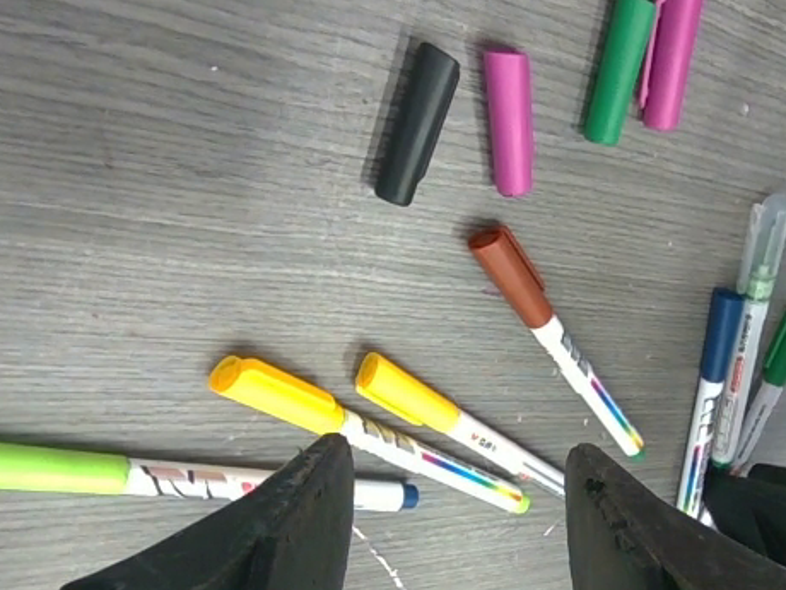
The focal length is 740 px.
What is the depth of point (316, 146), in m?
0.193
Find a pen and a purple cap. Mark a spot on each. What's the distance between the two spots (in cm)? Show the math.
Pen: pixel (243, 380), depth ≈ 20.5 cm
Purple cap: pixel (506, 64), depth ≈ 19.4 cm
Difference across the image ≈ 11.1 cm
Depth difference = 20.5 − 19.4 = 1.1 cm
Distance = √(difference across the image² + depth difference²) = √(11.1² + 1.1²) = 11.2 cm
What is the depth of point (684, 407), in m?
0.329
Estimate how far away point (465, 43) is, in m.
0.198
